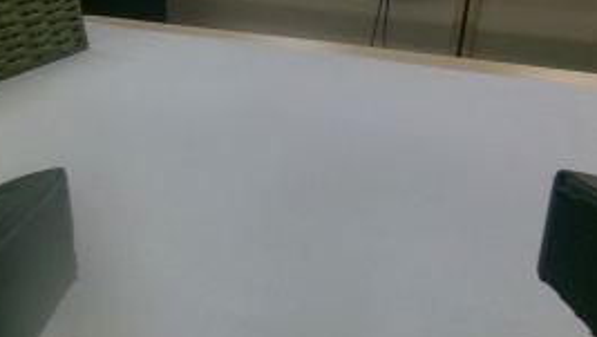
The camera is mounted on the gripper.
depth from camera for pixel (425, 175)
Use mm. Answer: 289 millimeters
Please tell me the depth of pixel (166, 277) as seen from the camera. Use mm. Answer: 213 millimeters
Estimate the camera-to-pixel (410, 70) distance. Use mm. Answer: 440 millimeters
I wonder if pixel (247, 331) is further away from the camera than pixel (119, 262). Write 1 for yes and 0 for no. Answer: 0
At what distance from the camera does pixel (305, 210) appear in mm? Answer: 258 millimeters
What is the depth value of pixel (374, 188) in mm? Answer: 277 millimeters
